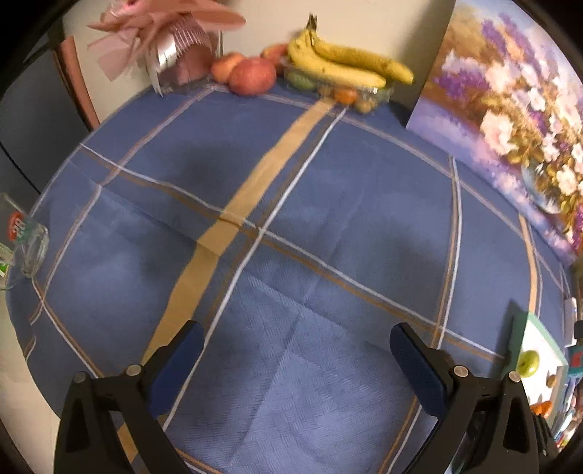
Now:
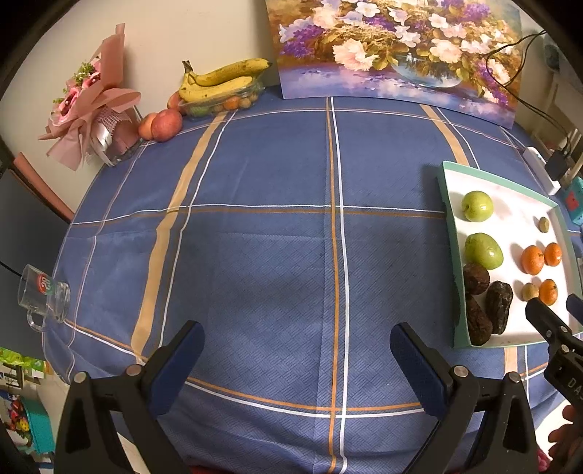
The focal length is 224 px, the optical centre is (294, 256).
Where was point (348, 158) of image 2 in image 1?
[463, 264]
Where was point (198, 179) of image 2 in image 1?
[283, 186]
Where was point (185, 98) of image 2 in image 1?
[293, 58]
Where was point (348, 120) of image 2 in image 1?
[471, 207]
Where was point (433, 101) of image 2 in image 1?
[529, 216]
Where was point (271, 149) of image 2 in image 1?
[391, 200]
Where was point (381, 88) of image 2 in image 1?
[500, 178]
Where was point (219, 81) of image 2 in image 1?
[344, 62]
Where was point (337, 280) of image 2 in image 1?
[409, 413]
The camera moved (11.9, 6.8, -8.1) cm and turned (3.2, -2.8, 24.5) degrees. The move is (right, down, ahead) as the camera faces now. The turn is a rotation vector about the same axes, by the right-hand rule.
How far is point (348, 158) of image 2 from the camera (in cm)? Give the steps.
Same point in image 1: (463, 264)
Lens distortion: too large to triangulate
Depth by eye ≈ 27.7 cm
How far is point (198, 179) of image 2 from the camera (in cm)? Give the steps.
Same point in image 1: (283, 186)
Lens distortion: too large to triangulate
Depth by eye ≈ 30.2 cm
